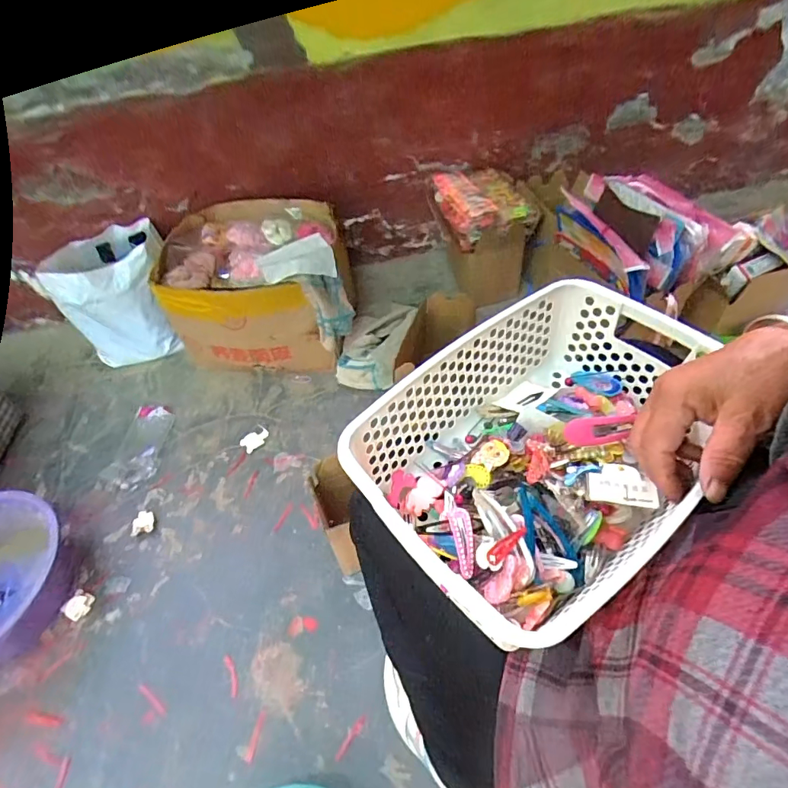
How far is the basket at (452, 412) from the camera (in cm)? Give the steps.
Edges: (436, 588), (718, 341)
Real span ~ 30.2 cm
Span in pixels = sqrt((718 - 436)**2 + (588 - 341)**2) = 375 px
Focal length ~ 460 px
Distance = focal length * real span / span in pixels = 460 * 30.2 / 375 = 37.0 cm
